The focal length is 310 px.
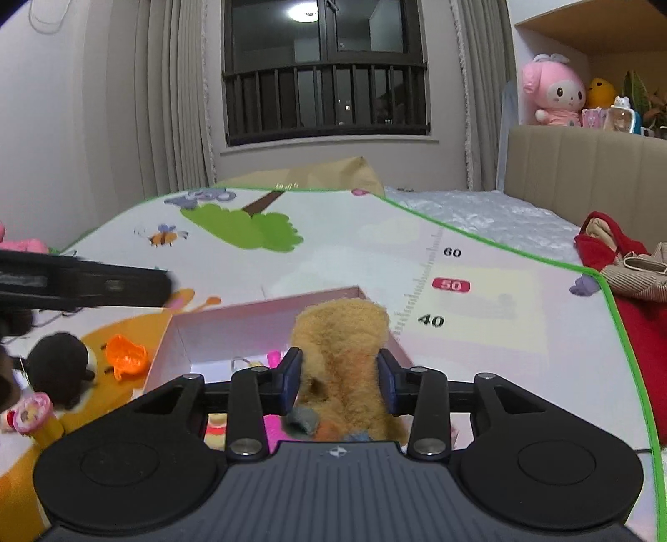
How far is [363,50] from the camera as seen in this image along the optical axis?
1.680m

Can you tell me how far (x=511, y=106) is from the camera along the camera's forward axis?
154.7 cm

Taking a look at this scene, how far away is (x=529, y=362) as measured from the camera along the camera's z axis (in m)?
0.273

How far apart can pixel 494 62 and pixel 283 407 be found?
93.45 inches

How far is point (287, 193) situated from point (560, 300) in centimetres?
63.0

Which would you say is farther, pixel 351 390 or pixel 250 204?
pixel 250 204

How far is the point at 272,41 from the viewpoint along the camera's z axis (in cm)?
161.2

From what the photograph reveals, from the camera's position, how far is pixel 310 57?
5.578ft

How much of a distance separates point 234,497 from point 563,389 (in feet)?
1.004

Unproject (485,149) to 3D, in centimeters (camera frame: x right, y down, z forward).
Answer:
(98.3, -87.9, 177.5)

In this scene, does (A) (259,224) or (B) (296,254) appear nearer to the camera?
(B) (296,254)

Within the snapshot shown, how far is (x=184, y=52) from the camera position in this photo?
55.89 inches

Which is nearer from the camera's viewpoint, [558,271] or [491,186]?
[558,271]

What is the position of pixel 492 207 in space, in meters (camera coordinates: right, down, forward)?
(0.517, -0.247, 0.932)

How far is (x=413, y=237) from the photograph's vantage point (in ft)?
1.879

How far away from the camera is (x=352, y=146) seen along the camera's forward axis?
76.19 inches

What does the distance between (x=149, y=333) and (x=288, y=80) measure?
200.7 centimetres

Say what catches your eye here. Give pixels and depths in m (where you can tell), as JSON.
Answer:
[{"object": "black plush", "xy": [61, 367]}, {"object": "tan plush toy", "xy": [340, 346], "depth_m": 0.141}, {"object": "box", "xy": [234, 329], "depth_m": 0.300}, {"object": "pink-topped yellow toy", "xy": [36, 413]}]
